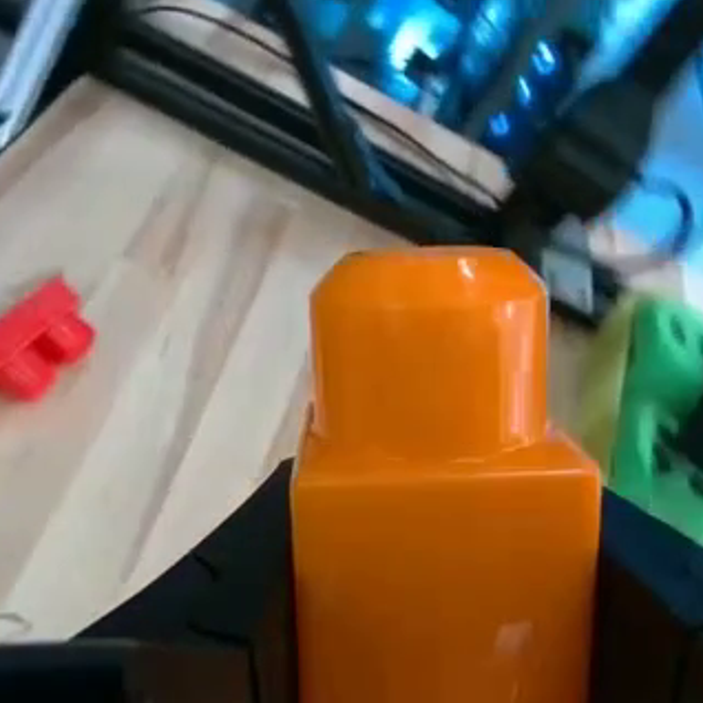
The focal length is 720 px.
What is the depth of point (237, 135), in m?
0.56
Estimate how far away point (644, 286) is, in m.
0.70
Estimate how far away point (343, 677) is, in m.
0.07
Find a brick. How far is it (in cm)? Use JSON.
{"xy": [441, 425], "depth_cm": 7.4}
